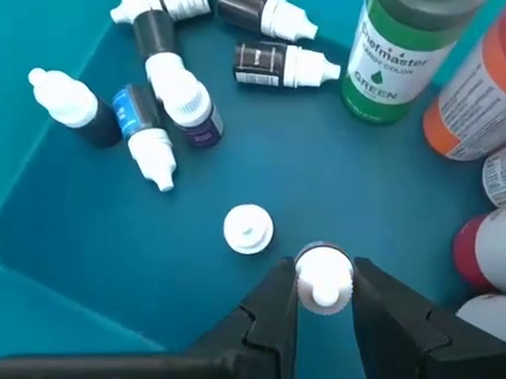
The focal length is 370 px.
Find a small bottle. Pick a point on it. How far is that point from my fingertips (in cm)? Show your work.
Where the fingertips would meet: at (322, 272), depth ~ 10.9 cm
Small bottle: at (76, 108), depth ~ 14.4 cm
Ahead = object depth - fingertip depth = 14.4 - 10.9 = 3.5 cm
Right of the fingertips ~ -9.3 cm
Down from the fingertips ~ -5.8 cm
Total distance = sqrt(ahead**2 + right**2 + down**2) = sqrt(3.5**2 + (-9.3)**2 + (-5.8)**2) = 11.5 cm
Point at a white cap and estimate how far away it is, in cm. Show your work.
Location: (248, 223)
Edge pixels: (223, 229), (274, 229)
Apparent size = 274 - 223 = 51 px
Real size ~ 1.8 cm
Distance = focal length * real size / apparent size = 370 * 1.8 / 51 = 13.1 cm
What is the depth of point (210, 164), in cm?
17.5
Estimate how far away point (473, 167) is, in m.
0.172
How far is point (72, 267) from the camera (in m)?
0.168
